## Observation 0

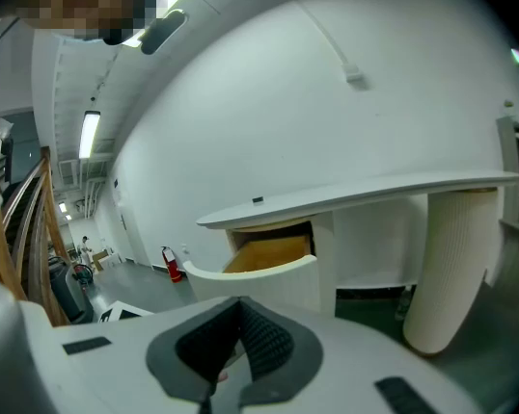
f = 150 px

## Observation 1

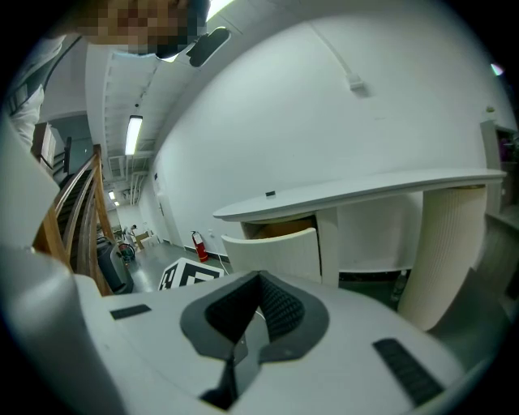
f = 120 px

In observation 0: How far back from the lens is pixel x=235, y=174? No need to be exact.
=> 1004 mm
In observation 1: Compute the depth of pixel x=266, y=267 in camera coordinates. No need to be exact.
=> 235 mm
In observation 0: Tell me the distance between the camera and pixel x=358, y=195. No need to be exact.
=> 262 mm
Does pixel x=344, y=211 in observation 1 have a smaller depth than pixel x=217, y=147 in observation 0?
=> yes
